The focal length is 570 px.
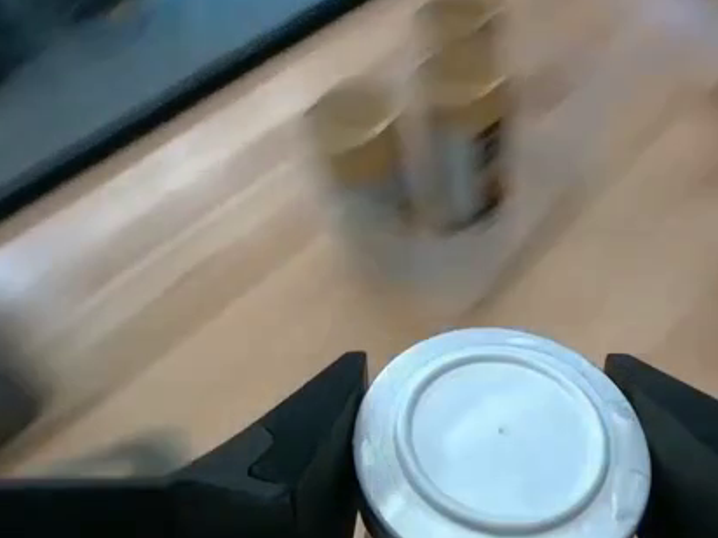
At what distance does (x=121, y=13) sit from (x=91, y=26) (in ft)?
0.517

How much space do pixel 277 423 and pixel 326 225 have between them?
369mm

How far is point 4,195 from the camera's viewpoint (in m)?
0.524

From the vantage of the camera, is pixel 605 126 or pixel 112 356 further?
pixel 605 126

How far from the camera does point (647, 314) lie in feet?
1.093

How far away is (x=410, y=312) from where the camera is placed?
0.373m

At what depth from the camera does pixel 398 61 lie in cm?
56.4

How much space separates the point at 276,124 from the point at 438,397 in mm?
487

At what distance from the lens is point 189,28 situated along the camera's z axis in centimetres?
268.4

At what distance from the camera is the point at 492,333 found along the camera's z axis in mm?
92

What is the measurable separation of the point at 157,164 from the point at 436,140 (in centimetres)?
28.8

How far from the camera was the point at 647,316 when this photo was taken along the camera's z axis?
0.332 metres

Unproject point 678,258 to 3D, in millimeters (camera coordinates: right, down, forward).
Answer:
(212, -7, 353)

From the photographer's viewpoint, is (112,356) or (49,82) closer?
(112,356)

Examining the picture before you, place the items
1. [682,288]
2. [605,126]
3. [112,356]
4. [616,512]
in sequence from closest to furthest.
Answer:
[616,512]
[682,288]
[112,356]
[605,126]

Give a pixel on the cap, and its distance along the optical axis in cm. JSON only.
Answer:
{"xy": [502, 430], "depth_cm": 7.8}

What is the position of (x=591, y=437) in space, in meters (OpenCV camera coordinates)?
(0.033, 0.024, 0.076)

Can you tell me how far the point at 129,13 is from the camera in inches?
114.68
